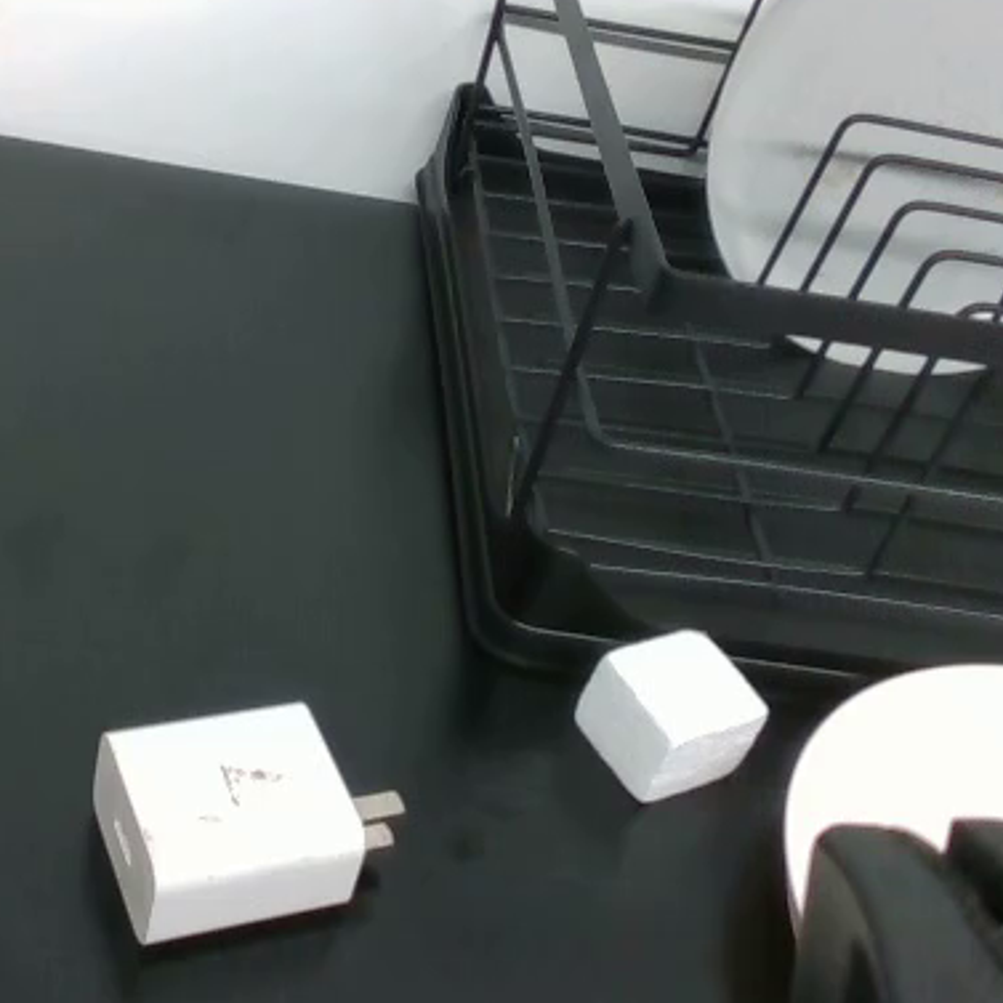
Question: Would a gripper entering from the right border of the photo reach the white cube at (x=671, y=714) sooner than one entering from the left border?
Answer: yes

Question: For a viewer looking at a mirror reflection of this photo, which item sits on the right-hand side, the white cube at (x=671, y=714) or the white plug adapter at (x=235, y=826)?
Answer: the white plug adapter

